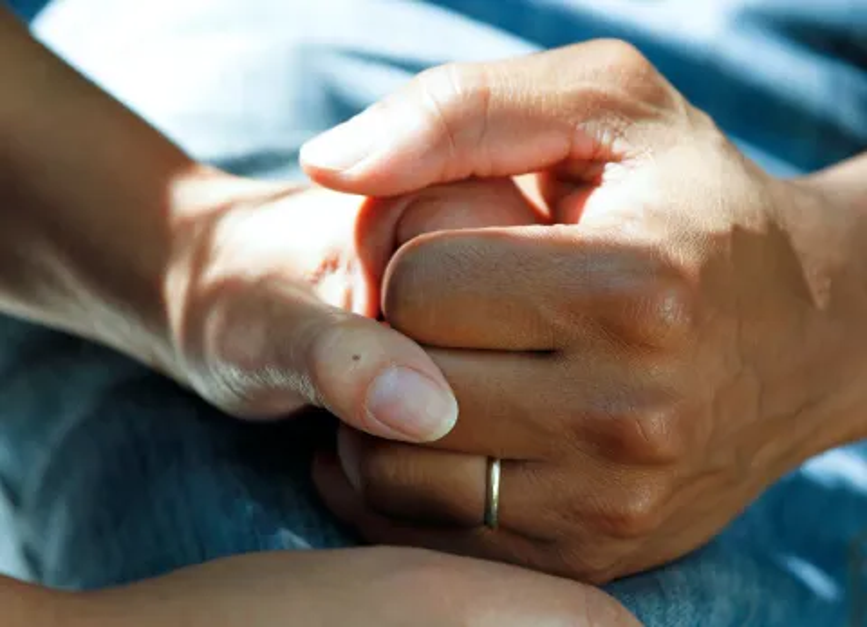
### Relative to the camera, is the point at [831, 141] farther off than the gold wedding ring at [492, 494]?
yep

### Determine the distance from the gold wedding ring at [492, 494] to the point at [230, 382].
Best guess: 66 millimeters.

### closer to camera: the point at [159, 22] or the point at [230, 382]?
The point at [230, 382] is in front.

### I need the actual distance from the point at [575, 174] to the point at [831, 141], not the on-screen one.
Approximately 111 millimeters.

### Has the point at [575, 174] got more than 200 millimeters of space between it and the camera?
yep

